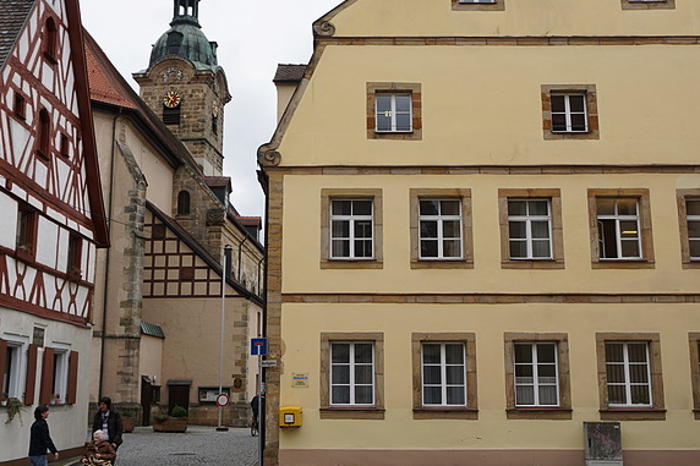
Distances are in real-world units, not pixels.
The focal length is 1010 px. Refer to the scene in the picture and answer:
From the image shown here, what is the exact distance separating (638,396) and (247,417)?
22.1 metres

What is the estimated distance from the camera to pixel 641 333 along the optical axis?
1859 centimetres

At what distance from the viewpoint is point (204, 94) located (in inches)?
2349

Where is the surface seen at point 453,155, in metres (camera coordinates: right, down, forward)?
(1.97, -1.47, 19.22)

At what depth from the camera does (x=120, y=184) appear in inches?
1426

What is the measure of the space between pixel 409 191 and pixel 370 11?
12.3 feet

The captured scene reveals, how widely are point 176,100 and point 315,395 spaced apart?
1739 inches

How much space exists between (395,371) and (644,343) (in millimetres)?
4596

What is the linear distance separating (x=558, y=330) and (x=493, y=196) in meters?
2.77

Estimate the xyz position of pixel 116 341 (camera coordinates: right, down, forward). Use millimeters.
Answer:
(-8083, 3775, 34836)

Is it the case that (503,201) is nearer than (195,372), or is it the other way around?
(503,201)

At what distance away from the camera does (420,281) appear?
18768 millimetres

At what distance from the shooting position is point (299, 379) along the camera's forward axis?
18.4 m

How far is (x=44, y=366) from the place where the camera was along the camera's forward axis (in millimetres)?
19830

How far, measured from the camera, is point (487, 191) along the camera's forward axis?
1911 centimetres

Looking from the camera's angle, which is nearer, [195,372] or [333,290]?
[333,290]

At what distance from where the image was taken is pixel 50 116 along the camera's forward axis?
65.4 ft

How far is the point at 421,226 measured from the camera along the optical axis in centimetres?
1915

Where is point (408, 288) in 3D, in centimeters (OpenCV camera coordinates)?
(108, 102, 1872)

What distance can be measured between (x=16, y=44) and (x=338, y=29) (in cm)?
607
